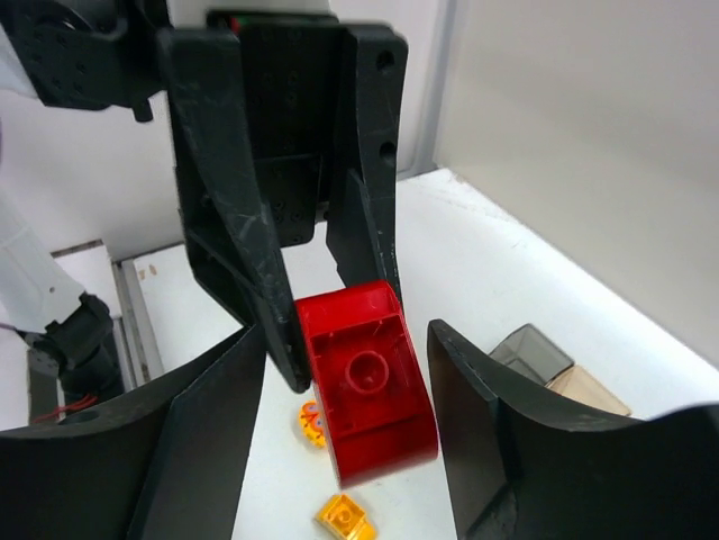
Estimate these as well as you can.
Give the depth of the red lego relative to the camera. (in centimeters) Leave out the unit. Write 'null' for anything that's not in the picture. 13.8
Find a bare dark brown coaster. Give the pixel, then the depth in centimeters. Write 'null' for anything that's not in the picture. null
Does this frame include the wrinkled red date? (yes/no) no
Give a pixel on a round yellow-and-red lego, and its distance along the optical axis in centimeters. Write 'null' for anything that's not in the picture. (309,422), 52.5 centimetres
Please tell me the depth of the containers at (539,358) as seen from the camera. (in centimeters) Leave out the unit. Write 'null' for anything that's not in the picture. 60.3
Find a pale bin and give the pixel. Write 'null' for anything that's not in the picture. (586,389)
